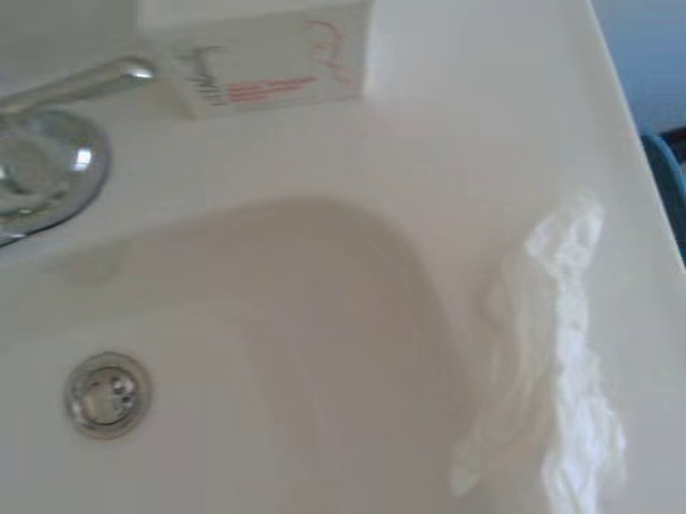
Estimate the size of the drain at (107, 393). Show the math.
Real span ≈ 5.2 cm
Endpoints: (107, 351), (107, 438)
Apparent span = 438 - 351 = 87 px
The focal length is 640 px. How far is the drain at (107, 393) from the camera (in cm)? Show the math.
Depth = focal length × real span / apparent span = 640 × 5.2 / 87 = 38.3 cm
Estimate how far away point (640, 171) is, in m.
0.389
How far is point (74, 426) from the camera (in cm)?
39.1
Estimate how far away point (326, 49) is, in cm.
35.7
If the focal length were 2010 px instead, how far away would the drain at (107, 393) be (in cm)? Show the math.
Depth = focal length × real span / apparent span = 2010 × 5.2 / 87 = 120.1 cm
